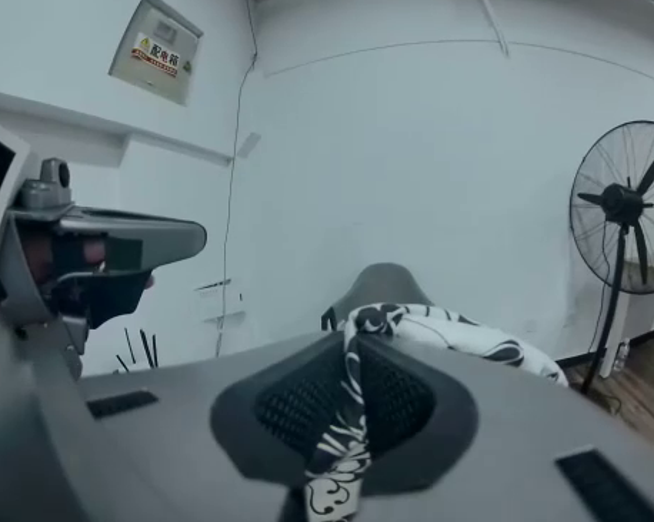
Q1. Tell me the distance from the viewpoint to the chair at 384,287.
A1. Around 113.6 cm.

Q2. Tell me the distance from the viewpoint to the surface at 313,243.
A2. Around 133.4 cm.

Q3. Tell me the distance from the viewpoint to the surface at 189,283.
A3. Around 116.9 cm.

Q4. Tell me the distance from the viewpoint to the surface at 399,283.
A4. Around 111.3 cm.

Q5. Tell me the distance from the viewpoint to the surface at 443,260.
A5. Around 110.0 cm.

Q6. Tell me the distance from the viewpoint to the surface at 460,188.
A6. Around 100.6 cm.

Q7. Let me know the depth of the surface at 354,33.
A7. Around 100.0 cm.

